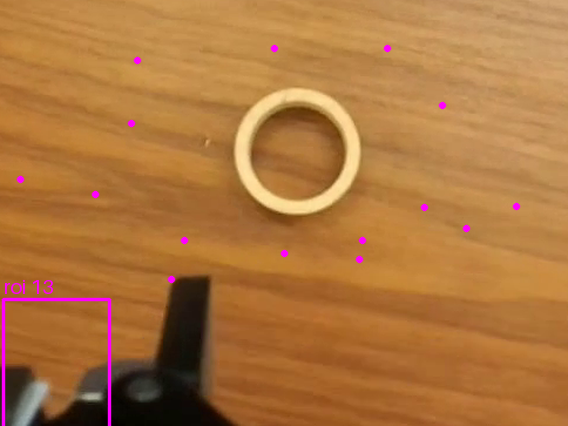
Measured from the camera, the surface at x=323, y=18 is 297 millimetres away.
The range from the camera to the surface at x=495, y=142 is 295 millimetres.
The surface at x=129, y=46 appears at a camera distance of 301 millimetres.
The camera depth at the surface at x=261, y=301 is 299 millimetres.
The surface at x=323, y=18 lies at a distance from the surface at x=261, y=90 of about 33 millimetres.
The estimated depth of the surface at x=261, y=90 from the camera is 299 millimetres.
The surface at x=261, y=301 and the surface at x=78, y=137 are 86 millimetres apart.
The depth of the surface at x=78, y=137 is 302 millimetres.
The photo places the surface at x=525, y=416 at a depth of 295 millimetres.
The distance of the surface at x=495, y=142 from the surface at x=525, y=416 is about 94 millimetres.
